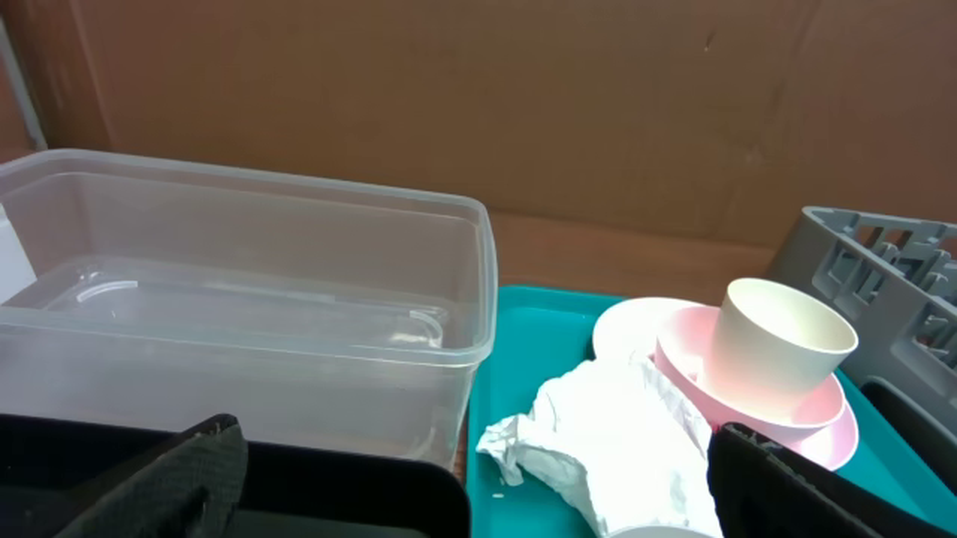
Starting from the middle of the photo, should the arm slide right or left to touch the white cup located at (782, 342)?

right

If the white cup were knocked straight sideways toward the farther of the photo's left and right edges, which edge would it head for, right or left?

left

